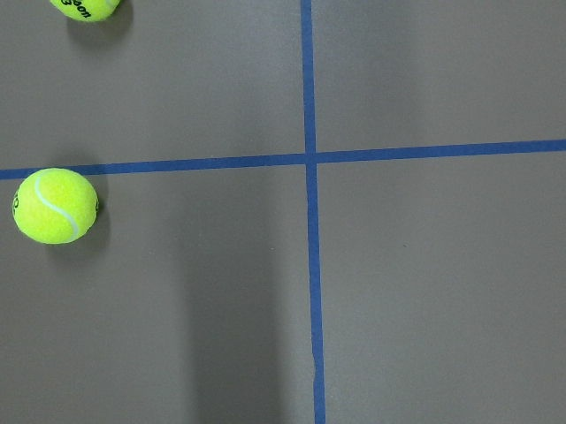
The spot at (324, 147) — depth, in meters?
0.378
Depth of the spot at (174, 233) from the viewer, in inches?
15.4
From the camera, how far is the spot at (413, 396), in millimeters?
368
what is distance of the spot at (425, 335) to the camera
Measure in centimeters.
36.7
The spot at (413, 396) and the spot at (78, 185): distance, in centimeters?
35.2
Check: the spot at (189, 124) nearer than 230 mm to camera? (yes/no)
no
